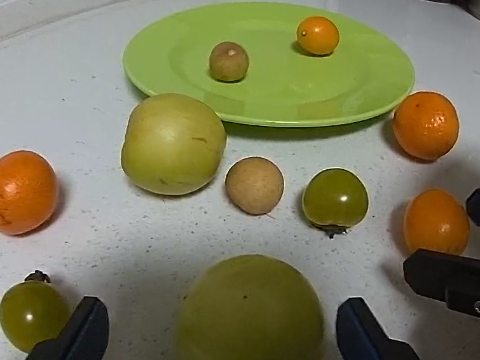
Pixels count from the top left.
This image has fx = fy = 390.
After a top-bottom mirror of this image, would the part of the green plate at x=379, y=88 sit in the right or left half?

right

A laser rangefinder at the camera fires one pulse that strikes both the small brown fruit at x=228, y=60 and the large green fruit at x=249, y=331. Does the reflection off the small brown fruit at x=228, y=60 come back earlier?

no

For a loop over y counting down from height-1 in top-left-origin pixel coordinates, which is reached first, the small brown fruit at x=228, y=60 or the large green fruit at x=249, y=331?

the large green fruit

Which way must the camera pan, right or left, for the small orange at x=317, y=35 to arrive at the middle of the frame?

right

If a lamp at the camera lit two equally pale objects, which would get more light, the small brown fruit at x=228, y=60 or the large green fruit at x=249, y=331?

the large green fruit

